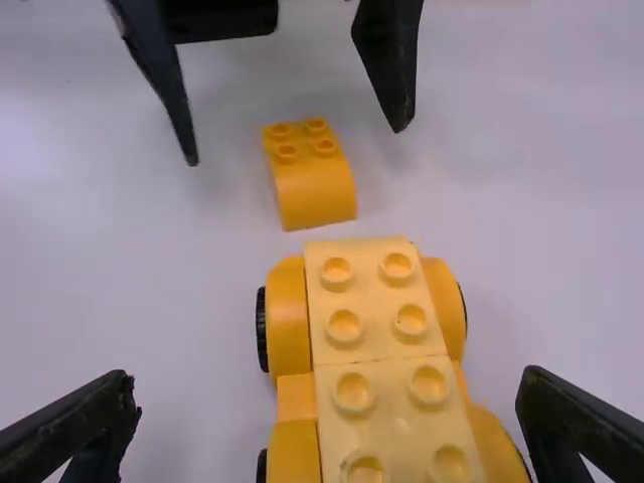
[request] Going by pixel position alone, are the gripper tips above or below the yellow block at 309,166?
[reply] below
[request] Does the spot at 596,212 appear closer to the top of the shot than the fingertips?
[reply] yes
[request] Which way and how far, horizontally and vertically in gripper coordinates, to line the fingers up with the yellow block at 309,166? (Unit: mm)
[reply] left 7 mm, up 31 mm
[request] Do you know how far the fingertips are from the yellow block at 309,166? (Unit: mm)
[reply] ~97 mm
